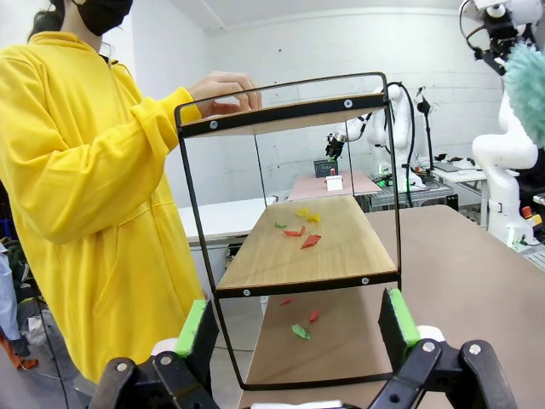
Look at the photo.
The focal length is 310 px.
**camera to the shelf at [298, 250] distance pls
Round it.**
40 cm

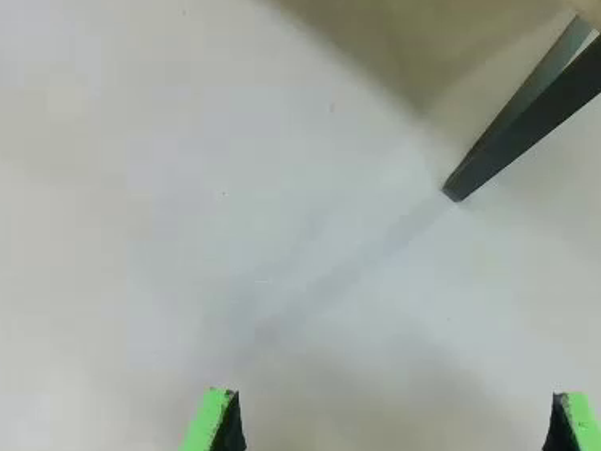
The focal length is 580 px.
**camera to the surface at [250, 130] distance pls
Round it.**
27 cm

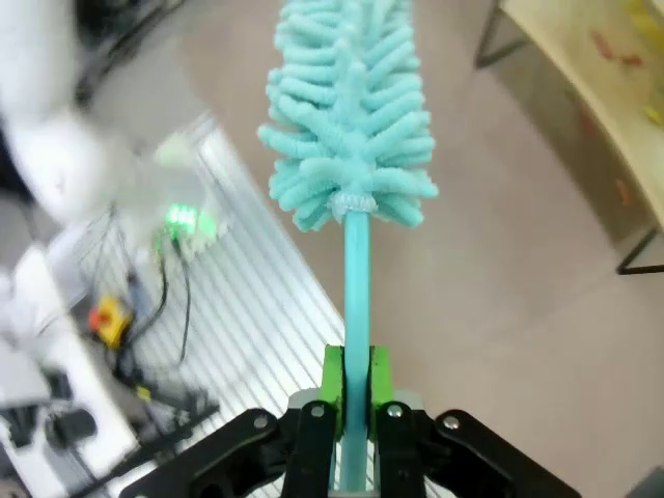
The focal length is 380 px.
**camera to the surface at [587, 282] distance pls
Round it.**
47 cm

